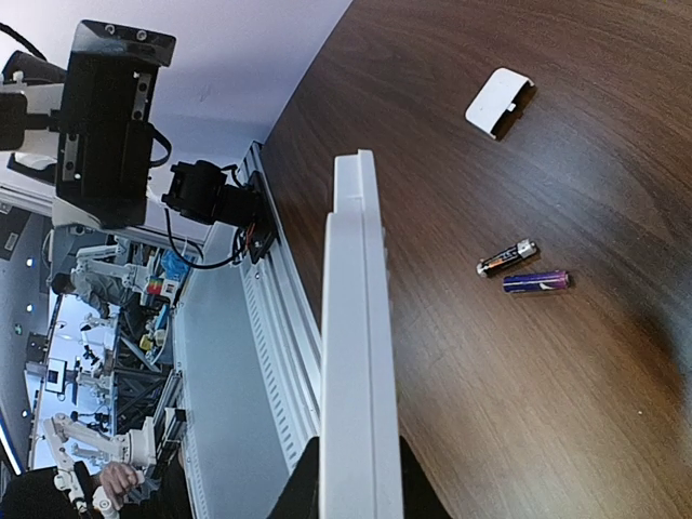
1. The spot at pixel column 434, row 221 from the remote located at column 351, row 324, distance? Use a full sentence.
The spot at pixel column 434, row 221 and the remote located at column 351, row 324 sit about 22.6 cm from each other.
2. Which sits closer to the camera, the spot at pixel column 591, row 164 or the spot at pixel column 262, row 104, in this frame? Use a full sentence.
Of the spot at pixel column 591, row 164 and the spot at pixel column 262, row 104, nearest the camera position is the spot at pixel column 591, row 164.
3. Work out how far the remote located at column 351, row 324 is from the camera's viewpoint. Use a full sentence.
The distance from the camera to the remote located at column 351, row 324 comes out to 7.7 cm.
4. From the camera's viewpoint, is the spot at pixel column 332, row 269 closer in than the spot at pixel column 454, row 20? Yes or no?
yes
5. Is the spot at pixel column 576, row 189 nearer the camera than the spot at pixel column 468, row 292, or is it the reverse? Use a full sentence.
Of the spot at pixel column 576, row 189 and the spot at pixel column 468, row 292, the camera is closer to the spot at pixel column 576, row 189.
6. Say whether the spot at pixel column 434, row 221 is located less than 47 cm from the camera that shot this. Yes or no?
yes
